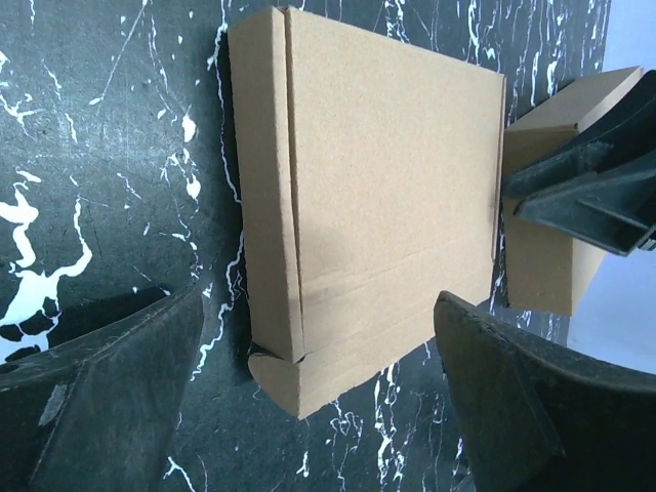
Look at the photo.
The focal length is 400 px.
Prompt: How far across, left or right, is the box at x=370, y=133 from the jaws?
Response: Right by 2.3 centimeters

